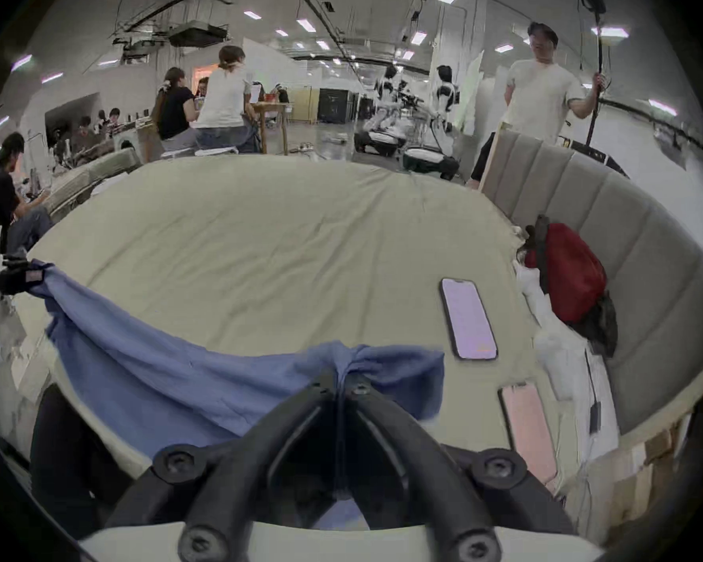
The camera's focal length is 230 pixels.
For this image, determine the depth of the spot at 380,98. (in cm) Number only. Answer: 262.9
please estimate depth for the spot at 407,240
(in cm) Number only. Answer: 48.0
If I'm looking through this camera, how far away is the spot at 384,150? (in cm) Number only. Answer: 312.2
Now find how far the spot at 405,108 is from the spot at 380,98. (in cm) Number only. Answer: 40.0
